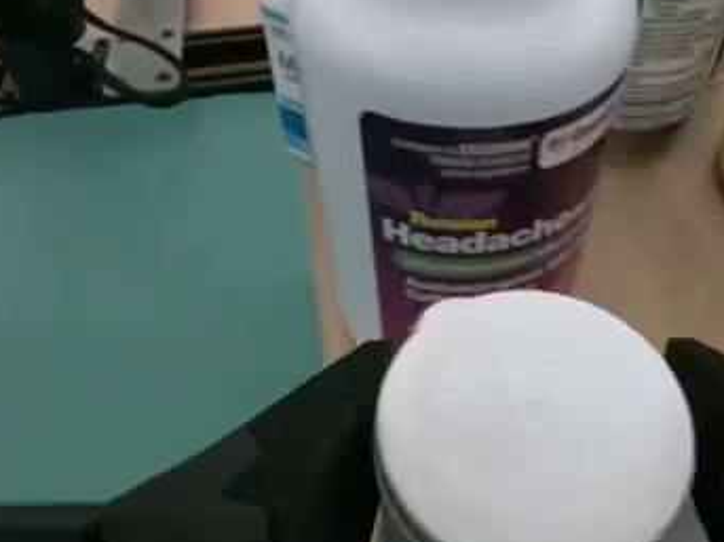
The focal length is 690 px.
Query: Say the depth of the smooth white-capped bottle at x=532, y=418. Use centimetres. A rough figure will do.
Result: 8
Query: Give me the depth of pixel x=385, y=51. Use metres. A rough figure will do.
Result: 0.11
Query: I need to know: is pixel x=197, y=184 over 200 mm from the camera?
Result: Yes
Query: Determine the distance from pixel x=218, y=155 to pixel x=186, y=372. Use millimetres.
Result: 159
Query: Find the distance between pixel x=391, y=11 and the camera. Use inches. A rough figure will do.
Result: 4
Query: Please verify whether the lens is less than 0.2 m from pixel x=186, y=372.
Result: No
